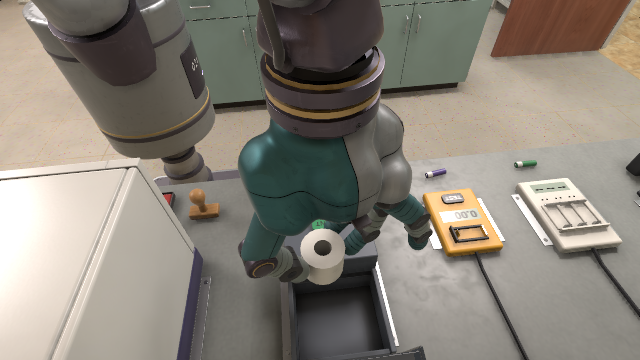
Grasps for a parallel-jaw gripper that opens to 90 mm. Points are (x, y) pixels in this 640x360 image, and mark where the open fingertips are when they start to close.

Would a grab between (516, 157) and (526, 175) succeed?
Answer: Yes

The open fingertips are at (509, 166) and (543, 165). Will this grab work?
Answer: Yes

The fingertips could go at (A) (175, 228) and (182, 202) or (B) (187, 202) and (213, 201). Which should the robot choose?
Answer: B

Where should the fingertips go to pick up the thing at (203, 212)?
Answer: [[182, 205], [217, 199]]

